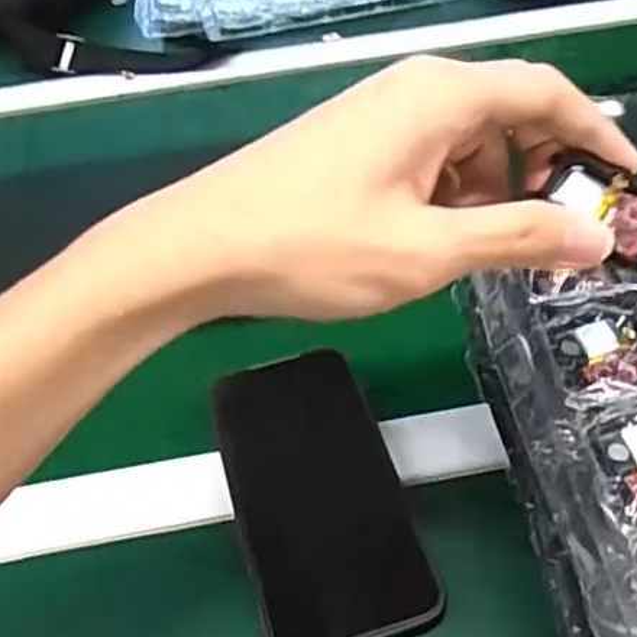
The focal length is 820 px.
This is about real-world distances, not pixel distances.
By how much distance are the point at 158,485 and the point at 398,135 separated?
23.0 cm

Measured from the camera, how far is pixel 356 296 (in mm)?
247

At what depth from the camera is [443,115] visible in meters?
0.244

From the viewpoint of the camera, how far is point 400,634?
343 millimetres

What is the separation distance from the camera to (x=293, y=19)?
72.2 cm

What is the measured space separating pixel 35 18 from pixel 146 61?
101 mm

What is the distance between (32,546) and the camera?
0.374 metres

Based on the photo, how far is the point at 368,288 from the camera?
246mm

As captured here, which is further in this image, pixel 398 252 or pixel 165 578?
pixel 165 578

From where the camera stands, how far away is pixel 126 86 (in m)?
0.741

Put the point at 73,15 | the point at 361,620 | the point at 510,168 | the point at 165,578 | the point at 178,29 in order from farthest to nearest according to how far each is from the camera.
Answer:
the point at 73,15 → the point at 178,29 → the point at 165,578 → the point at 361,620 → the point at 510,168

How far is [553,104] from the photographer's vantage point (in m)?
0.270

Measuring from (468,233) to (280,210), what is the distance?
58mm

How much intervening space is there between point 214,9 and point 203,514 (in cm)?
50.8

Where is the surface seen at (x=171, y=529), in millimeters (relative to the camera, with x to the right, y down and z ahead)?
(-68, 98, 384)

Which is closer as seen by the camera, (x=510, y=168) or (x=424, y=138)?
(x=424, y=138)

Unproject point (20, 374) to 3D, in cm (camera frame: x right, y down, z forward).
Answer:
(-7.9, 1.5, 22.0)

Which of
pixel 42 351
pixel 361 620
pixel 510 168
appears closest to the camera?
pixel 42 351

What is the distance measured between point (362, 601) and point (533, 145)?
0.201 metres

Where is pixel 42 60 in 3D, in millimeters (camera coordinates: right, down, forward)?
(-247, -232, 743)

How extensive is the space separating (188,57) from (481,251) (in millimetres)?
594

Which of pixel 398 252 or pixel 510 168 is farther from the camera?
pixel 510 168

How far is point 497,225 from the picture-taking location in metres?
0.250
